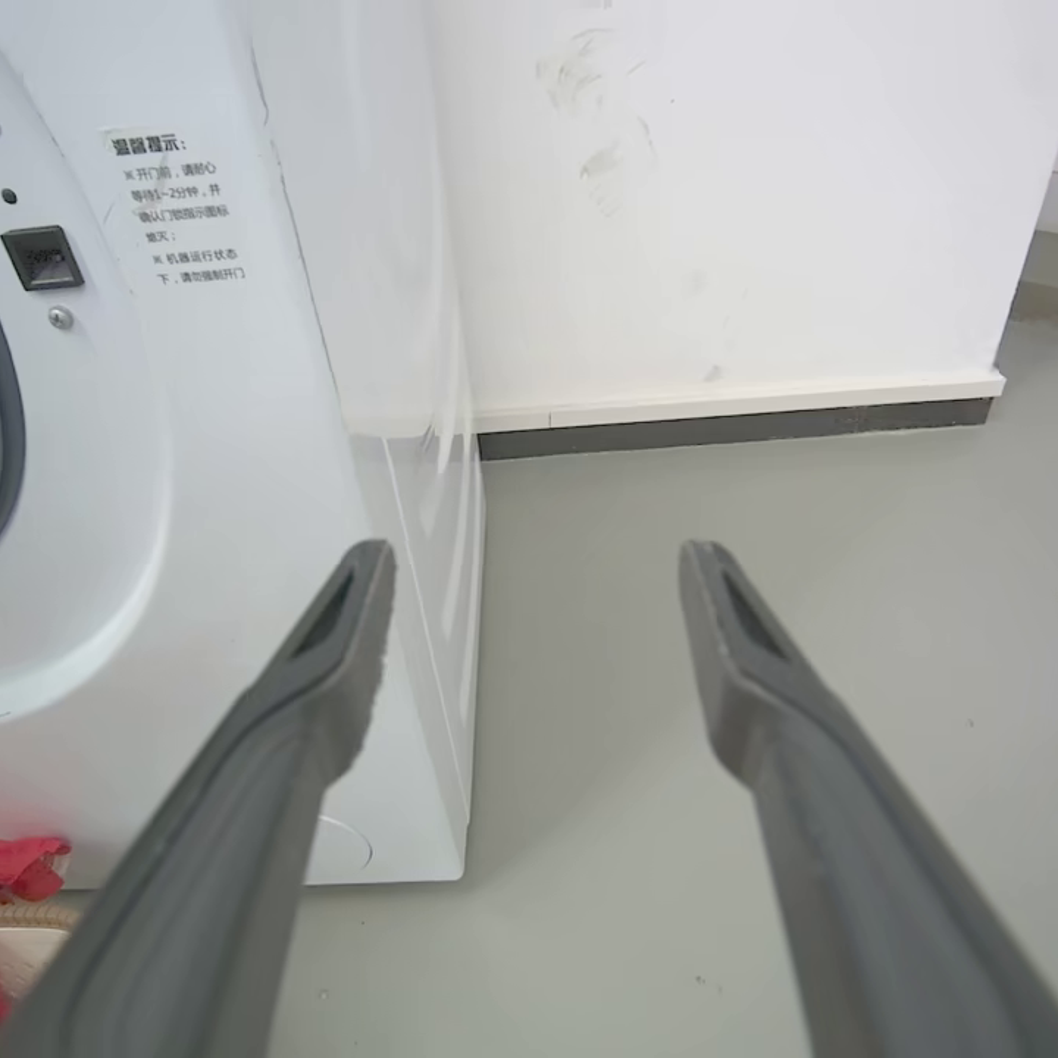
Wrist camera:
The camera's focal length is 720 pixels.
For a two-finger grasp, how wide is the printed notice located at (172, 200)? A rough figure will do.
3 cm

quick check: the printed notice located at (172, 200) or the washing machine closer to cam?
the printed notice

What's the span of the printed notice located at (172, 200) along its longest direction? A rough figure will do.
5 cm

